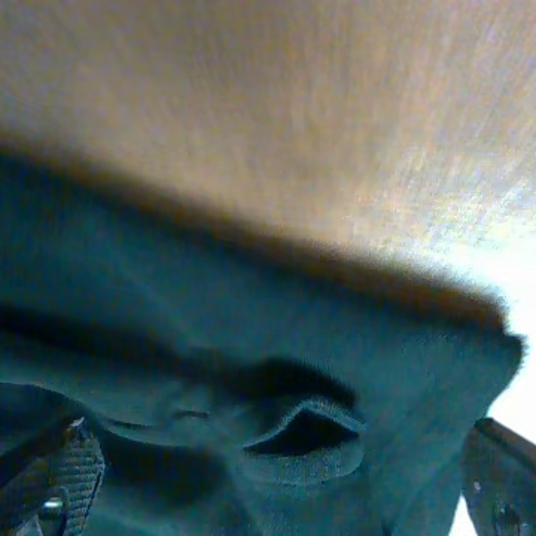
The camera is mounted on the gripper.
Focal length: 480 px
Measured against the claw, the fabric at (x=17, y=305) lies left.
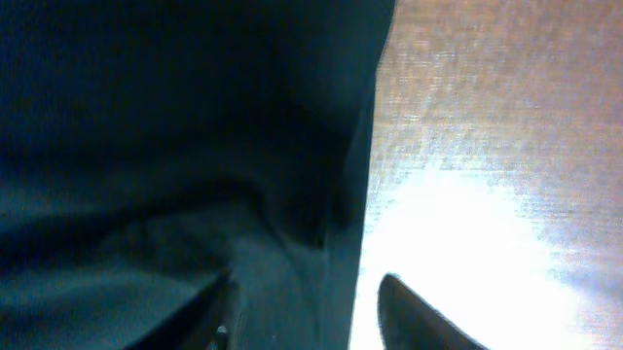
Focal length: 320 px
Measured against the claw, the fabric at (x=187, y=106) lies left.
